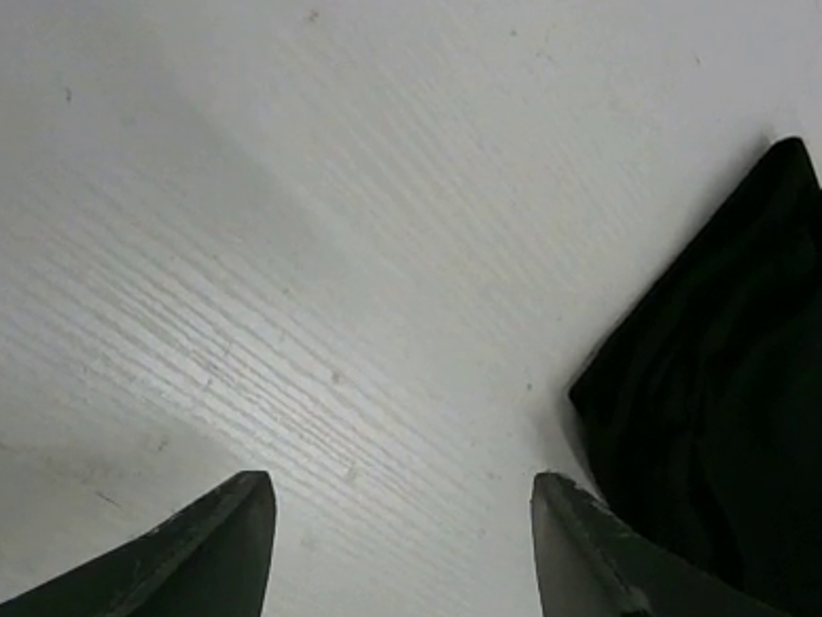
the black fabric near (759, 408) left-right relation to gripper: Right.
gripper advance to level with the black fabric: 3.8 in.
